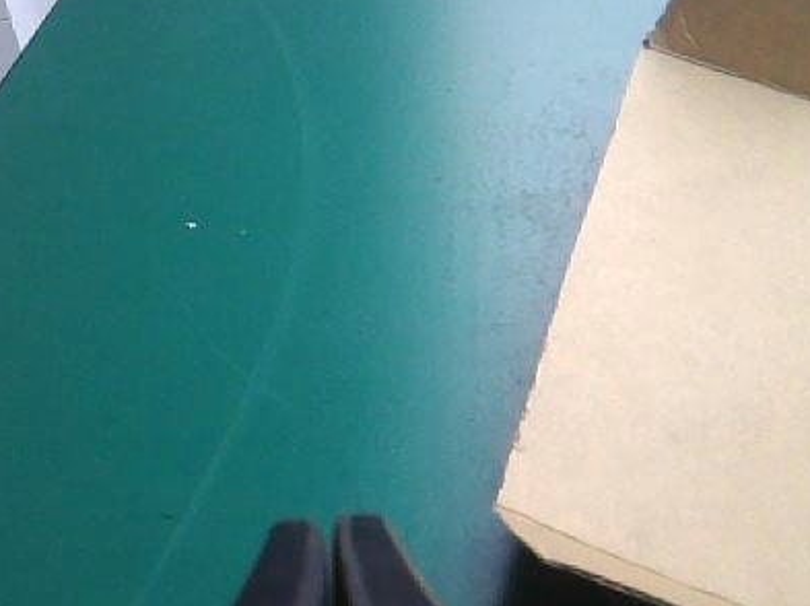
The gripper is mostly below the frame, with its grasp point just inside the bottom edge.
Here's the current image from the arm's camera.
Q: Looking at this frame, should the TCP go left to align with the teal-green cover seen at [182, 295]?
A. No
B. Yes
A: B. Yes
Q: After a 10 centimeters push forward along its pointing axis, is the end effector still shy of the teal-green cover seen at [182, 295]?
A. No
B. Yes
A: B. Yes
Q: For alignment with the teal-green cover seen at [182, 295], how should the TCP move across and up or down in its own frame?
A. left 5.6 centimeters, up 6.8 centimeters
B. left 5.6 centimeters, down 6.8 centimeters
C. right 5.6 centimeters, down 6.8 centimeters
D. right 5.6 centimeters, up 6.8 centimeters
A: B. left 5.6 centimeters, down 6.8 centimeters
